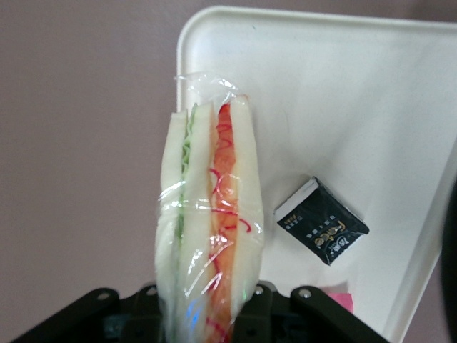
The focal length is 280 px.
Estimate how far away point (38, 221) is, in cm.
28.7
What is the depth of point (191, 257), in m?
0.11
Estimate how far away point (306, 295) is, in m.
0.10
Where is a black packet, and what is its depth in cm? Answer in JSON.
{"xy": [311, 214], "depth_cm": 24.2}
